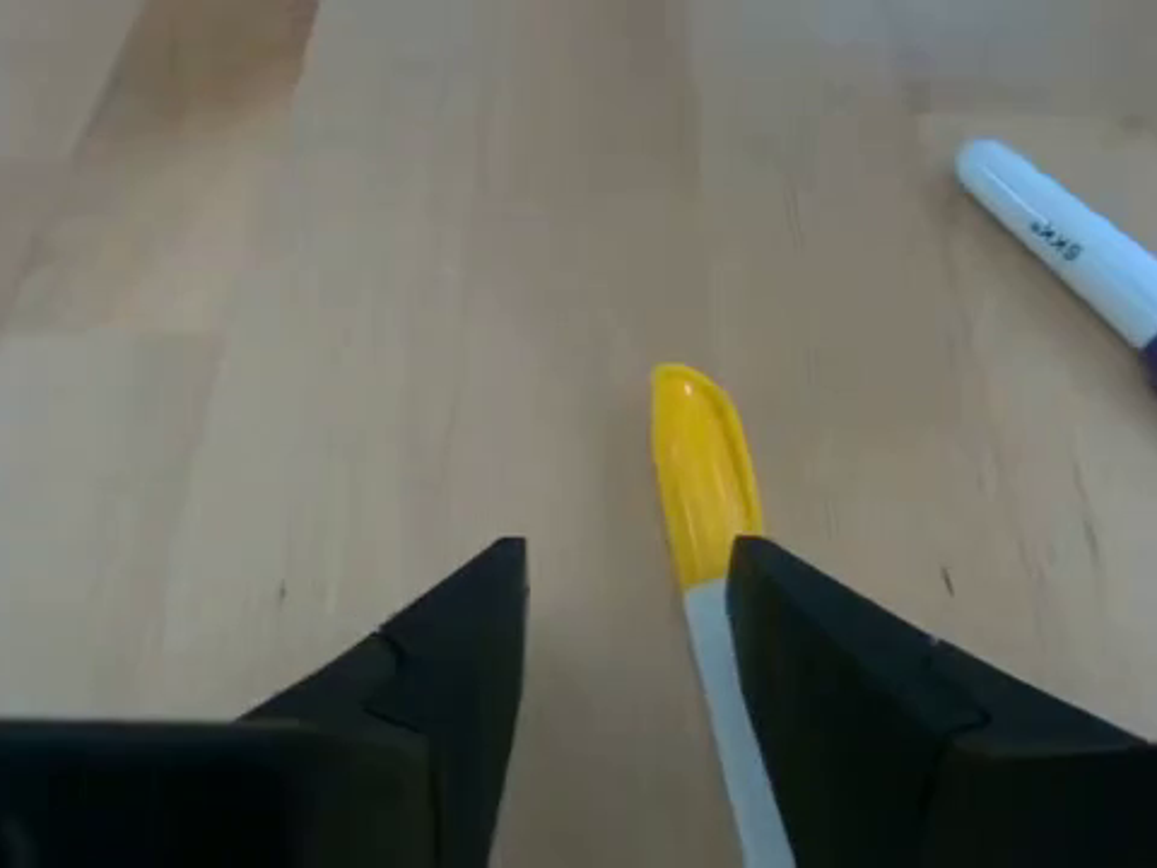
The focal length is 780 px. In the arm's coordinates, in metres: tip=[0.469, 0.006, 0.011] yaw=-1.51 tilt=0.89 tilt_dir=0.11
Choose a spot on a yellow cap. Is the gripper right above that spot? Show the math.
Yellow cap: at (702, 471)
Going straight down, the gripper lands at: (627, 607)
Error right in the picture: about 0.013 m
Error up in the picture: about 0.018 m
Picture right, in the arm's axes = (cos(yaw), sin(yaw)) = (cos(-1.51), sin(-1.51)) = (0.061, -0.998)
Picture up, in the arm's axes = (-sin(yaw), cos(yaw)) = (0.998, 0.061)
Move = error right * picture right + error up * picture up = 0.013 * (0.061, -0.998) + 0.018 * (0.998, 0.061) = (0.019, -0.012) m
Goal = tip + move = (0.469, 0.006) + (0.019, -0.012) = (0.488, -0.006) m
Distance to move = sqrt(0.019^2 + (-0.012)^2) = 0.022 m
Lined up (within 0.02 m)? 0.022 >= 0.02, so no
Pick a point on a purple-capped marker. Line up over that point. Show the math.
Purple-capped marker: at (1153, 314)
Going straight down, the gripper lands at: (627, 607)
Error right in the picture: about 0.093 m
Error up in the picture: about 0.047 m
Picture right, in the arm's axes = (cos(yaw), sin(yaw)) = (cos(-1.51), sin(-1.51)) = (0.061, -0.998)
Picture up, in the arm's axes = (-sin(yaw), cos(yaw)) = (0.998, 0.061)
Move = error right * picture right + error up * picture up = 0.093 * (0.061, -0.998) + 0.047 * (0.998, 0.061) = (0.053, -0.090) m
Goal = tip + move = (0.469, 0.006) + (0.053, -0.090) = (0.522, -0.084) m
Distance to move = sqrt(0.053^2 + (-0.090)^2) = 0.104 m
Already lined up (within 0.02 m)? 0.104 >= 0.02, so no
